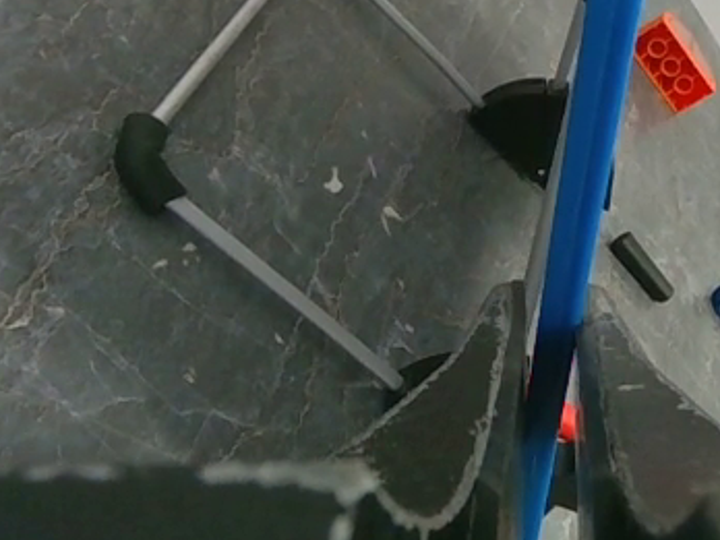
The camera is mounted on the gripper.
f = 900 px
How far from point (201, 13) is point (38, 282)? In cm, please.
About 11.0 cm, straight-line.
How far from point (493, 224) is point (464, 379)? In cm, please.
About 25.2 cm, straight-line.
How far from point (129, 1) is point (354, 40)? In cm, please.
About 9.5 cm, straight-line.
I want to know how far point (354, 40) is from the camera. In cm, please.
It's about 33.5 cm away.
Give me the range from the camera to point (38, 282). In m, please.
Depth: 0.211 m.
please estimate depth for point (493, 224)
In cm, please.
Point (493, 224) sits about 35.0 cm away.
